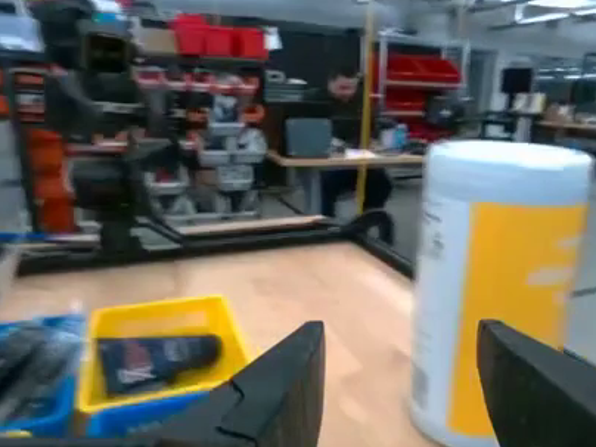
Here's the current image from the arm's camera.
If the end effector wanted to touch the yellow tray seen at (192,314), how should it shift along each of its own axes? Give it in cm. The fingertips will meet the yellow tray seen at (192,314) after a gripper-frame move of 16.2 centimetres left, 15.3 centimetres down and 30.2 centimetres forward.
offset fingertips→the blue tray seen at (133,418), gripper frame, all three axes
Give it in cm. To bring the fingertips to the blue tray seen at (133,418), the gripper must move 14.5 centimetres left, 13.8 centimetres down and 13.9 centimetres forward.
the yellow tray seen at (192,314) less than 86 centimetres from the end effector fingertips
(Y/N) Y
